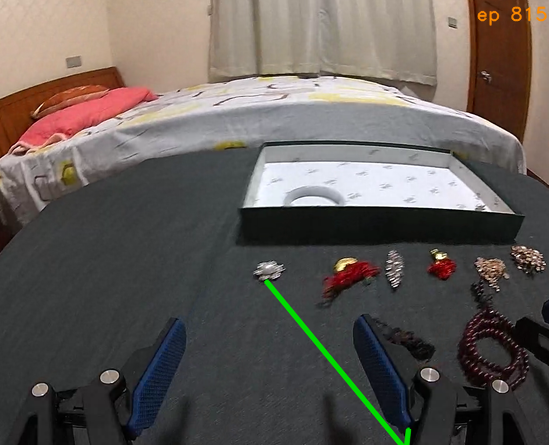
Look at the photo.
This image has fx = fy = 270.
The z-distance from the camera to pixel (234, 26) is 60 in.
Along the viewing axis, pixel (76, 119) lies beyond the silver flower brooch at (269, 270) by 27 in.
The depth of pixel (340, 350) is 6 in.
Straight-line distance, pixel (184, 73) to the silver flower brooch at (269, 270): 83 in.
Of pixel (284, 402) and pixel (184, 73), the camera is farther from pixel (184, 73).
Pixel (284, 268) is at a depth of 9 in.
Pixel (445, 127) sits 21 in from the camera.
